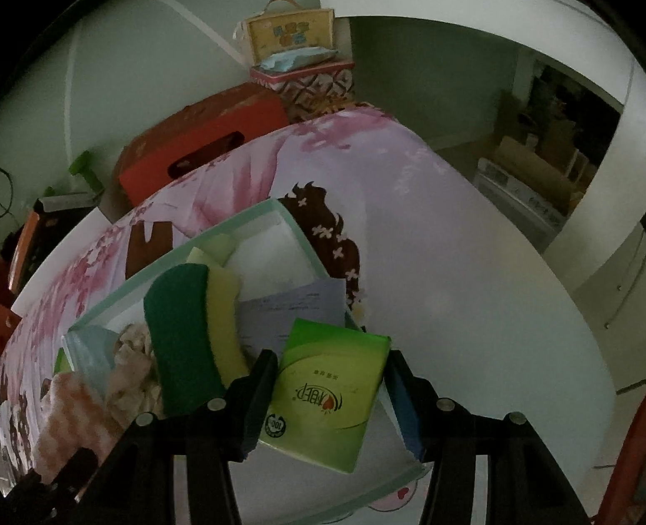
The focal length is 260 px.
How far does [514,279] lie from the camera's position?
0.591ft

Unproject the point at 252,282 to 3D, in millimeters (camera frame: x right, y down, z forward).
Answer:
(-59, 16, 208)

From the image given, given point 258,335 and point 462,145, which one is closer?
point 258,335

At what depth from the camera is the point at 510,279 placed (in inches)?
7.11

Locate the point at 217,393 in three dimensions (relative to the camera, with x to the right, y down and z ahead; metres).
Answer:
(-0.053, 0.063, 0.107)

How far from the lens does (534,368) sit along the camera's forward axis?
136mm

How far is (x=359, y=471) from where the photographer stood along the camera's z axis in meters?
0.116

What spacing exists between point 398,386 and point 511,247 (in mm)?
199

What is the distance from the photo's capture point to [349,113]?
0.369 meters

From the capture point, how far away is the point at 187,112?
464 mm

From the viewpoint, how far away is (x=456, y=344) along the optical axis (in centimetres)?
15.7

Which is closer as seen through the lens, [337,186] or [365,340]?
[365,340]

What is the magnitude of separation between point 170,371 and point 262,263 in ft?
0.398

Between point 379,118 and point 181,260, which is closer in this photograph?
point 181,260

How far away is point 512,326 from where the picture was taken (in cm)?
15.8

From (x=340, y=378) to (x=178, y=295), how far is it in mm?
94

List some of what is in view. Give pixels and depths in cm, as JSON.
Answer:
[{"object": "loose paper sheet", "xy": [294, 304], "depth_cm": 14.7}]

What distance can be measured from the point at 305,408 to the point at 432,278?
14.1 centimetres
